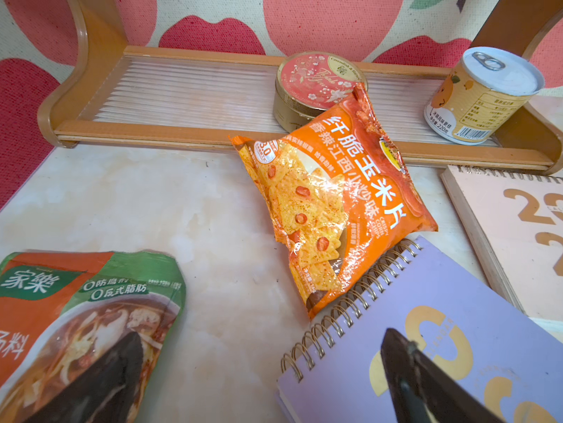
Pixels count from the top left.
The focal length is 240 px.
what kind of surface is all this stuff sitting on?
A pale, marble-look tabletop, with a wooden shelf along the back.
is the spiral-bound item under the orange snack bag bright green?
No, it's light purple with gold shapes on the cover.
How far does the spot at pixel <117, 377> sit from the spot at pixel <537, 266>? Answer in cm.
27.3
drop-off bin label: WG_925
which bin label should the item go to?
WG_925
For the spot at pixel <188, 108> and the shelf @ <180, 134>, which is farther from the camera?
spot at pixel <188, 108>
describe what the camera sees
A pale tabletop with an orange snack bag, a red and green food pouch and two spiral-bound items, plus a wooden shelf behind holding a round tin and a yellow can.
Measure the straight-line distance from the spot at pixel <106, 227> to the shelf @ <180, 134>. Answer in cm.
9.8
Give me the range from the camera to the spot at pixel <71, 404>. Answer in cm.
5.7
